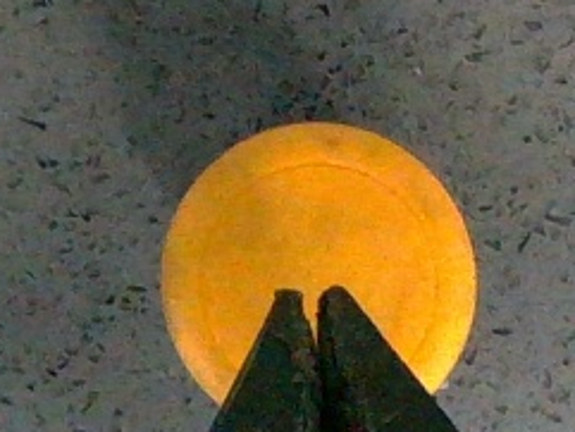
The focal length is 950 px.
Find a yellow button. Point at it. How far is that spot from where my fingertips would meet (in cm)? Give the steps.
Where the fingertips would meet: at (311, 317), depth ≈ 10.0 cm
Yellow button: at (308, 211), depth ≈ 11.3 cm
Ahead = object depth − fingertip depth = 11.3 − 10.0 = 1.3 cm
Right of the fingertips ≈ 0.1 cm
Down from the fingertips ≈ -1.0 cm
Straight-line distance = √(ahead² + right² + down²) = √(1.3² + 0.1² + (-1.0)²) = 1.6 cm
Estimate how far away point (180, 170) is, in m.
0.189
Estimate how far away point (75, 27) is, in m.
0.194
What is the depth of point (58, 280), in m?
0.188
